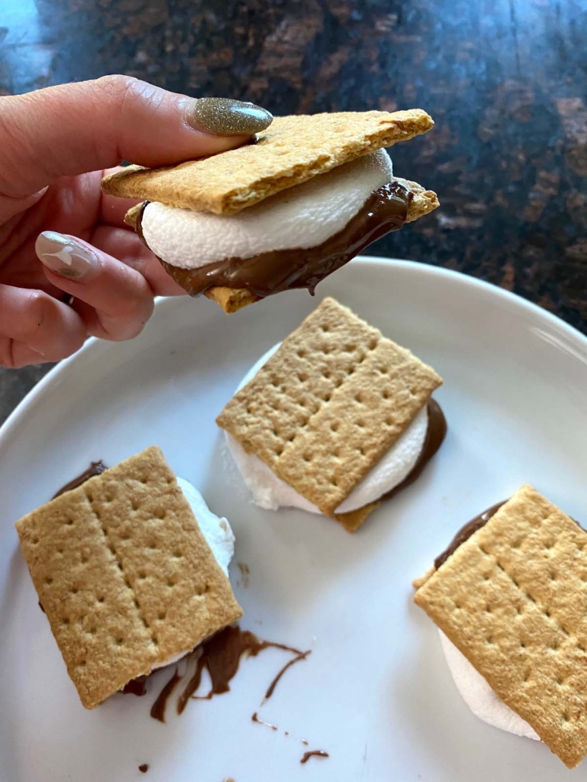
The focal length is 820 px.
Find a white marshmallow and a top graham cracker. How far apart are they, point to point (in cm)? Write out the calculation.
White marshmallow: pixel (268, 217), depth ≈ 17.6 cm
Top graham cracker: pixel (271, 160), depth ≈ 17.1 cm
Difference across the image ≈ 1.1 cm
Depth difference = 17.6 − 17.1 = 0.5 cm
Straight-line distance = √(difference across the image² + depth difference²) = √(1.1² + 0.5²) = 1.2 cm
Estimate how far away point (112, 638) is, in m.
0.237
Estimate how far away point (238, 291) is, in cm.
18.0
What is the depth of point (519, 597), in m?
0.233
